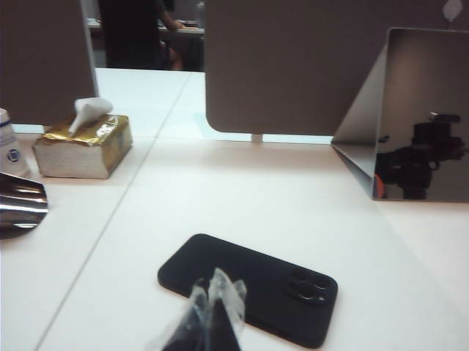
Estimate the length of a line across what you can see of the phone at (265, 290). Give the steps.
Physical span ≈ 16.1 cm
Edge pixels: (175, 253), (330, 317)
Span in the image = √((330 - 175)² + (317 - 253)²) = 168 px
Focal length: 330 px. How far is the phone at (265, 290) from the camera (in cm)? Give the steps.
Depth = focal length · physical span / span in the image = 330 · 16.1 / 168 = 31.6 cm
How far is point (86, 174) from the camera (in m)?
0.495
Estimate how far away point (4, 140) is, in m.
0.450
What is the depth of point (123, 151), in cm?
56.6
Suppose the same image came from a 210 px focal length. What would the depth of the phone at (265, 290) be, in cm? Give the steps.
Depth = focal length · physical span / span in the image = 210 · 16.1 / 168 = 20.1 cm
